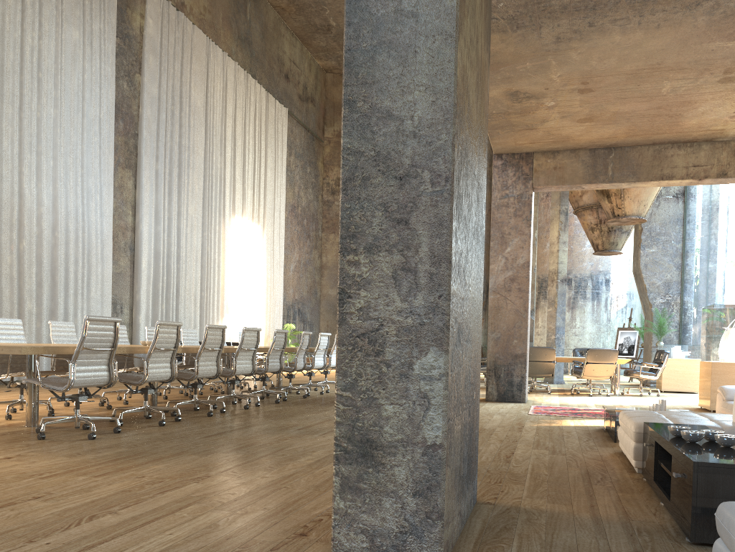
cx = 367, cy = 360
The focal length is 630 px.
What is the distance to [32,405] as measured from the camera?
19.2ft

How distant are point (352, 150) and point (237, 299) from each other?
53.4 feet

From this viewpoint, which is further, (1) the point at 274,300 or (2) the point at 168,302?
(1) the point at 274,300

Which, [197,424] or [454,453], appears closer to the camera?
[454,453]

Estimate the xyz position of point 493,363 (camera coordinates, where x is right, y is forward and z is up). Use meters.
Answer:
(1.97, 9.88, -0.03)

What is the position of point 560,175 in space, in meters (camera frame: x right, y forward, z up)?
(2.92, 9.55, 2.82)

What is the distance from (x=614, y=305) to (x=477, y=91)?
21.1 m

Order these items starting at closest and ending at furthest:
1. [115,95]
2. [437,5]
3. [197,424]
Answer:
[437,5]
[197,424]
[115,95]

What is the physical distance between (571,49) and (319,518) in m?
5.58

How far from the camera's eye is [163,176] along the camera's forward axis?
14.6 meters

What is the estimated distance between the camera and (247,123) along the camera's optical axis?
18.4 m

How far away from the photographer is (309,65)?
919 inches

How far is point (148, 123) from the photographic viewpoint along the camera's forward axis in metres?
14.0

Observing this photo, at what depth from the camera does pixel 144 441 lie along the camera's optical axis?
5168 millimetres

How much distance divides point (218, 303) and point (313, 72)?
37.8 feet

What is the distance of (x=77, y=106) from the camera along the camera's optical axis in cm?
1196

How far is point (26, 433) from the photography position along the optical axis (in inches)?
214

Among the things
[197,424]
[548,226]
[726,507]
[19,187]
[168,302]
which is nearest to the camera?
[726,507]

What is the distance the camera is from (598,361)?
11.4m

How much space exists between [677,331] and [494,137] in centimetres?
853

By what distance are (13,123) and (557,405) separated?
1002cm

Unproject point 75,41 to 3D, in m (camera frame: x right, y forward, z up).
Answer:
(-5.50, 11.86, 6.01)

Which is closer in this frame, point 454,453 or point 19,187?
point 454,453
